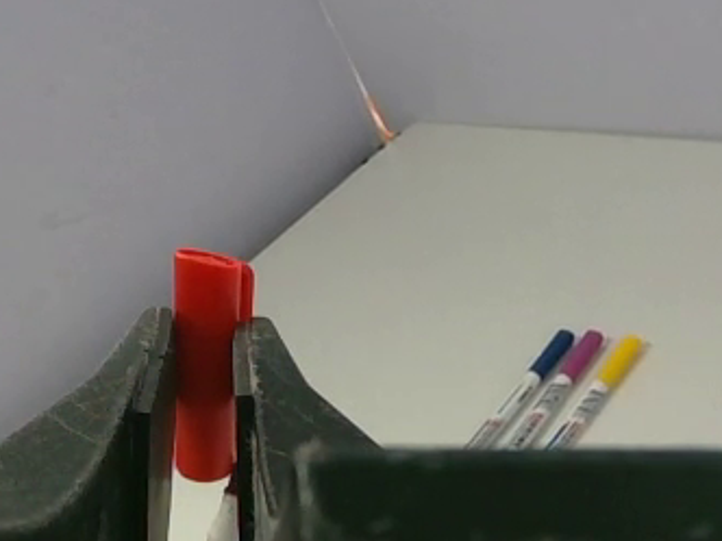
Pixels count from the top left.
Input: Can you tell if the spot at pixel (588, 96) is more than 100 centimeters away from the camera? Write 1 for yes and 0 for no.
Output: 0
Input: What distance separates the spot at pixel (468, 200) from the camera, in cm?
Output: 80.1 centimeters
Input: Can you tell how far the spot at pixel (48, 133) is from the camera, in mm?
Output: 758 millimeters
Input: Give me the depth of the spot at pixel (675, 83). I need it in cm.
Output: 72.3 centimeters
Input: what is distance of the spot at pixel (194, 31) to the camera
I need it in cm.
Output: 83.7 centimeters
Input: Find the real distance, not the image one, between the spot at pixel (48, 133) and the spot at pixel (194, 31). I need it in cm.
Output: 18.4 centimeters
